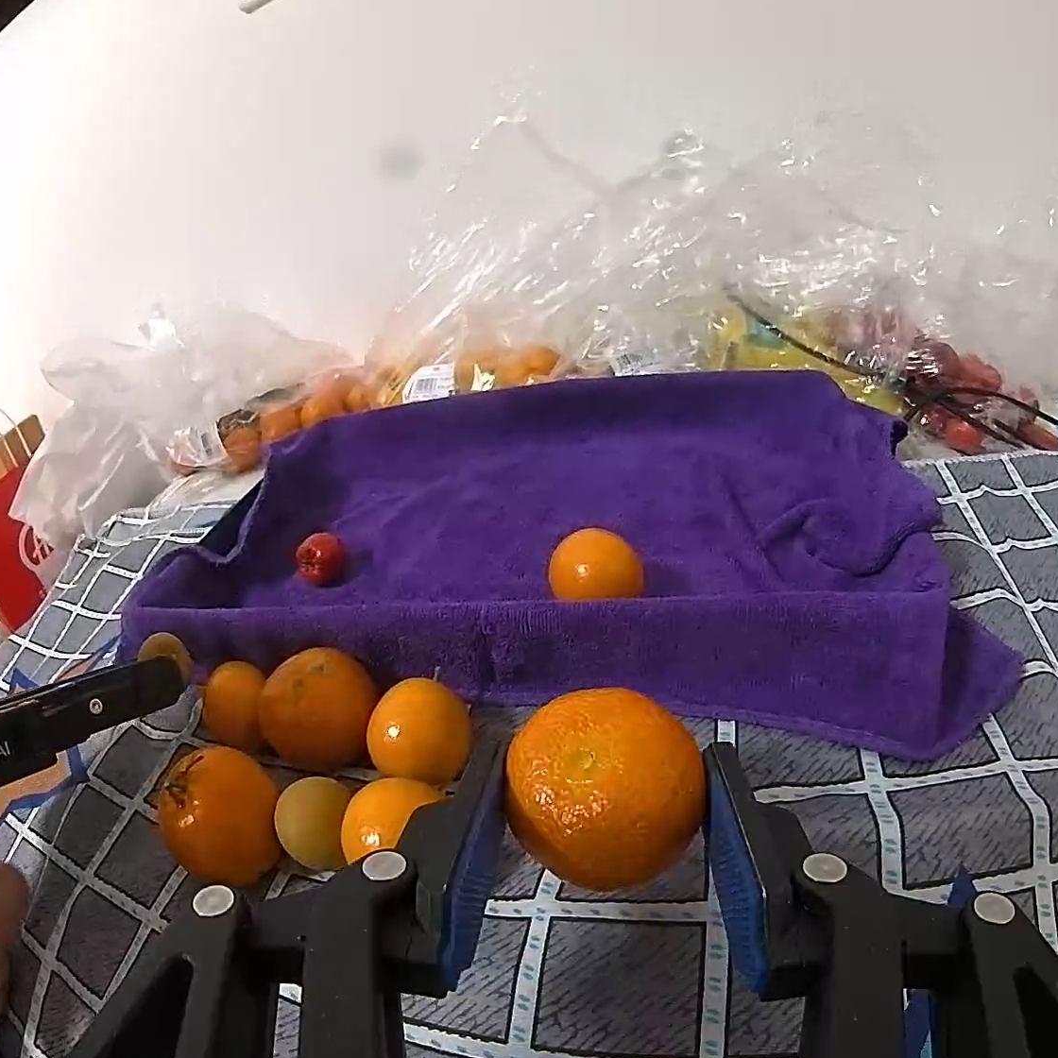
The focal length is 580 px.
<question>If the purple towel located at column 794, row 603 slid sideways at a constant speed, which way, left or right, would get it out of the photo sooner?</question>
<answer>right</answer>
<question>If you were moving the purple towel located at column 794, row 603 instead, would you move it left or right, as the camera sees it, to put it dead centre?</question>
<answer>left</answer>
